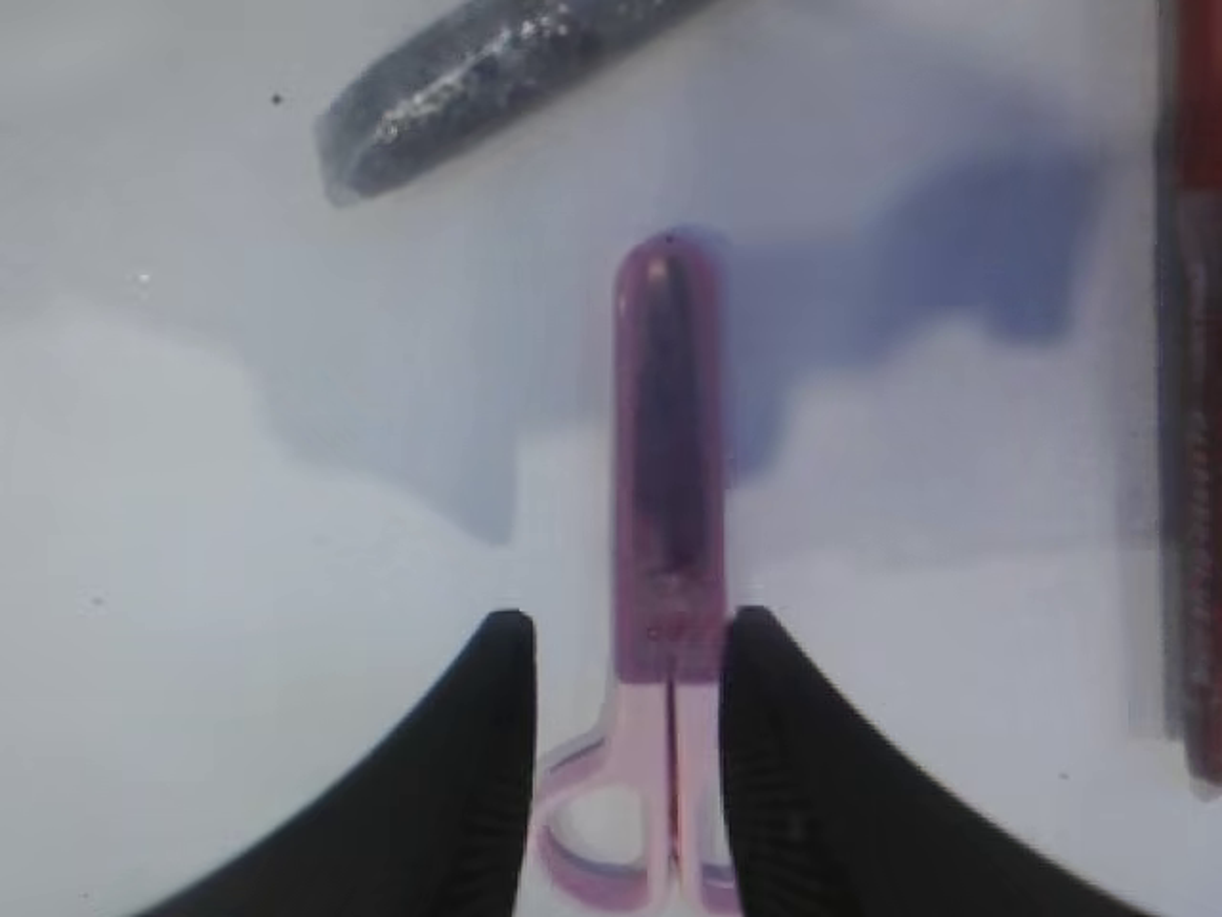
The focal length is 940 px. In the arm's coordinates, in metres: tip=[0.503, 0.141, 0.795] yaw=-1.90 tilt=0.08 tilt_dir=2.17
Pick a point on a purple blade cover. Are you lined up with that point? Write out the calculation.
Purple blade cover: at (669, 535)
Spot straight below the gripper: (636, 557)
Error right in the picture ≈ 0.005 m
Error up in the picture ≈ 0.004 m
Picture right, in the arm's axes = (cos(yaw), sin(yaw)) = (cos(-1.90), sin(-1.90)) = (-0.323, -0.946)
Picture up, in the arm's axes = (-sin(yaw), cos(yaw)) = (0.946, -0.323)
Move = error right × picture right + error up × picture up = 0.005 × (-0.323, -0.946) + 0.004 × (0.946, -0.323) = (0.002, -0.006) m
Goal = tip + move = (0.503, 0.141) + (0.002, -0.006) = (0.505, 0.135) m
Distance to move = √(0.002² + (-0.006)²) = 0.006 m
Lined up (within 0.02 m)? 0.006 < 0.02, so yes
